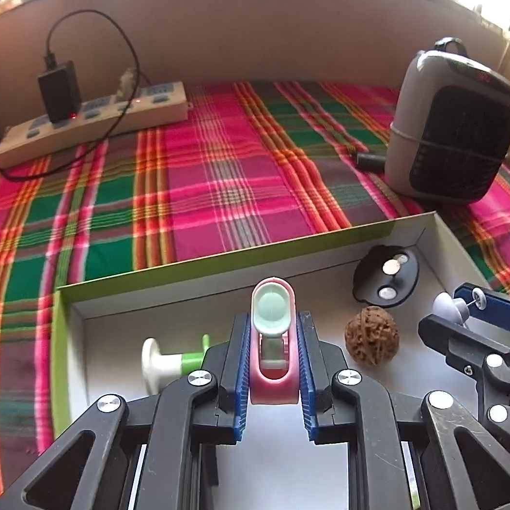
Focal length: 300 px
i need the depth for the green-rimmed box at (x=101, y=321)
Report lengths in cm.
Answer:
Depth: 15.1 centimeters.
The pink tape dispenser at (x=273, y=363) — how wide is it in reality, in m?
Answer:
It measures about 0.017 meters.
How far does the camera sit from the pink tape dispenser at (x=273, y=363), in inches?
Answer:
The pink tape dispenser at (x=273, y=363) sits about 3.9 inches away.
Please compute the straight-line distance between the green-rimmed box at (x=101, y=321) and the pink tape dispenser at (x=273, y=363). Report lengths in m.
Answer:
The distance is about 0.113 meters.
